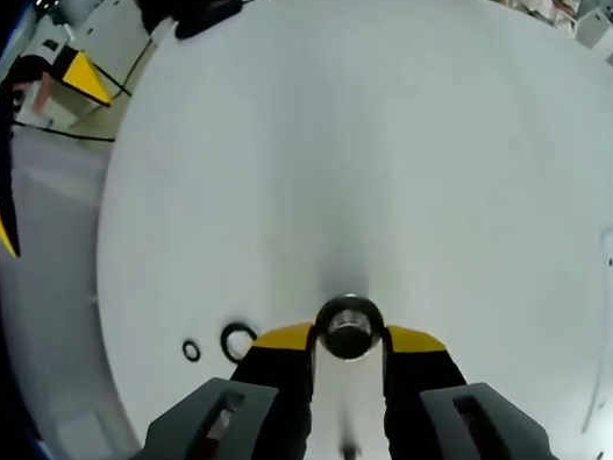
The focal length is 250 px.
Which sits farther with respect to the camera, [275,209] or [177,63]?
[177,63]

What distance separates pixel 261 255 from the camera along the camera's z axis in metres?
0.172

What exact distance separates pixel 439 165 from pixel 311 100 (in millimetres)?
119

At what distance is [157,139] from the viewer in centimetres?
21.2

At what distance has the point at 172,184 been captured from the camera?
197mm

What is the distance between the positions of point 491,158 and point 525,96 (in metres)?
0.124

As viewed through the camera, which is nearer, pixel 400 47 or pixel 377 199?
pixel 377 199

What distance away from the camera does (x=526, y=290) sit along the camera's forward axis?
0.134m

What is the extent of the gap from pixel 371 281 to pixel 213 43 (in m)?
0.326

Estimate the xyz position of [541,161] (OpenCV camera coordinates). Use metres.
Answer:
(0.220, -0.065, 0.148)

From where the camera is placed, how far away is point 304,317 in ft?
0.524

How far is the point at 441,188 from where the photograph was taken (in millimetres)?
161

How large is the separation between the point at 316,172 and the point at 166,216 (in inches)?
5.29

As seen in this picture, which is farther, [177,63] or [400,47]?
[177,63]

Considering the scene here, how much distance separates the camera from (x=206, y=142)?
0.199m

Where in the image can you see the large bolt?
(349,326)

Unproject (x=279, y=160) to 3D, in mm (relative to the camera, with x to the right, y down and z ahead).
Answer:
(-21, -53, 184)

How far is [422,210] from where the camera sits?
0.526ft
